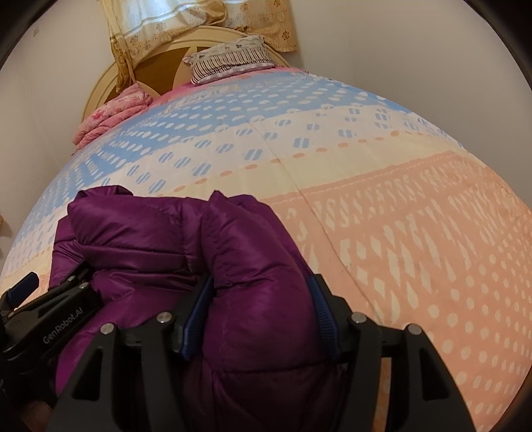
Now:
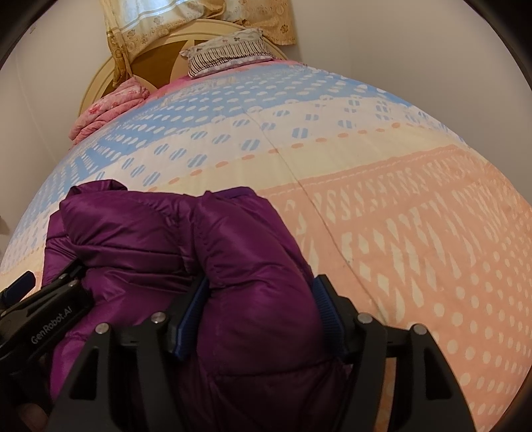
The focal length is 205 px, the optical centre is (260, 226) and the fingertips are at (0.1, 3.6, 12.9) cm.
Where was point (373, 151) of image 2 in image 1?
[372, 160]
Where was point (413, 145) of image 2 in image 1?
[411, 153]
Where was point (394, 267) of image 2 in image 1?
[390, 271]
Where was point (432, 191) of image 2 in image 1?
[428, 198]
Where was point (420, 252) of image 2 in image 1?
[415, 257]
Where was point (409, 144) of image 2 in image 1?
[407, 152]
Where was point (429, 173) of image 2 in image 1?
[426, 180]
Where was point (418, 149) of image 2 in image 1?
[416, 156]
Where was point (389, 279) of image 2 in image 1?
[385, 283]
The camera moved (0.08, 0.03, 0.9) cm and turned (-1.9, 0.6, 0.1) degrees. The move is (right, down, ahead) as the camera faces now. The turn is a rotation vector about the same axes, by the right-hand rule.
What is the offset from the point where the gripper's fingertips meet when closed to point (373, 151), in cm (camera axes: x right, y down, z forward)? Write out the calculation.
Same point in image 1: (372, 160)
Lens distortion: too large to triangulate
Depth ≈ 20.0 cm
Right of the camera ≈ 13.1 cm
Down from the camera ≈ -8.7 cm
Offset = (right, down, depth) - fingertips = (13.1, -8.7, 20.0) - (0.1, 3.6, 12.9) = (13.0, -12.3, 7.1) cm
Would the fingertips close on that exact spot? no
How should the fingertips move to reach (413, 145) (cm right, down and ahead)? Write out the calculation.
Same point in image 1: (411, 153)
Lens distortion: too large to triangulate
Depth ≈ 19.3 cm
Right of the camera ≈ 19.8 cm
Down from the camera ≈ -10.4 cm
Offset = (right, down, depth) - fingertips = (19.8, -10.4, 19.3) - (0.1, 3.6, 12.9) = (19.7, -14.0, 6.4) cm
Would the fingertips close on that exact spot? no
